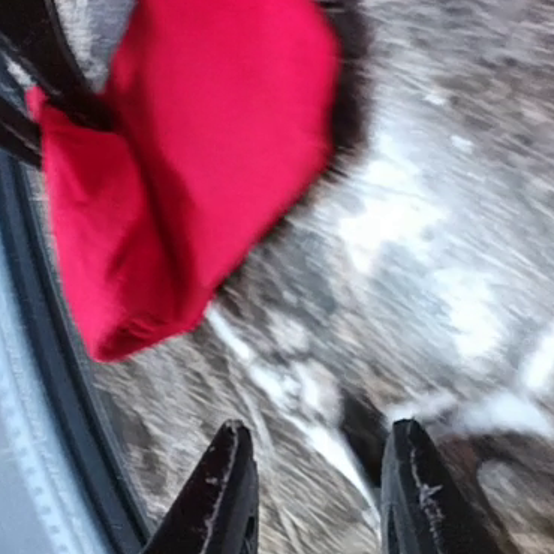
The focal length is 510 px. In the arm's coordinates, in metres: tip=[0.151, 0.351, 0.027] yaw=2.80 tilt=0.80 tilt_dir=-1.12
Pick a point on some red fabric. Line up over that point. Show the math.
Red fabric: pixel (220, 86)
Where the gripper would land: (381, 417)
Offset right in the image ≈ -0.035 m
Offset up in the image ≈ 0.067 m
Image right, in the arm's axes = (cos(yaw), sin(yaw)) = (cos(2.80), sin(2.80)) = (-0.942, 0.335)
Image up, in the arm's axes = (-sin(yaw), cos(yaw)) = (-0.335, -0.942)
Move = offset right · image right + offset up · image up = -0.035 · (-0.942, 0.335) + 0.067 · (-0.335, -0.942) = (0.011, -0.075) m
Goal = tip + move = (0.151, 0.351) + (0.011, -0.075) = (0.162, 0.276) m
Length of the move = √(0.011² + (-0.075)²) = 0.076 m
Lined up to begin with (within 0.02 m)? 0.076 ≥ 0.02, so no
